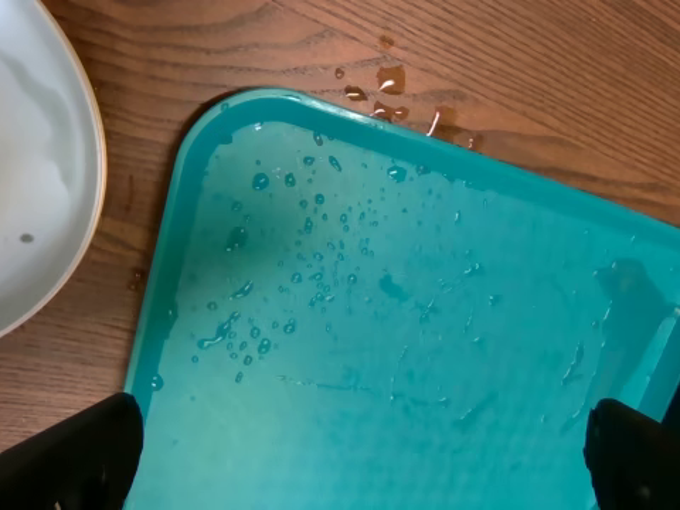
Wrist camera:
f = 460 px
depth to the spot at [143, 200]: 22.8 centimeters
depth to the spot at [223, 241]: 24.2 centimeters
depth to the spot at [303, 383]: 27.6 centimeters
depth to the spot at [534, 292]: 31.1 centimeters
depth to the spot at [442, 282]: 28.7 centimeters
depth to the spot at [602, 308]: 33.5 centimeters
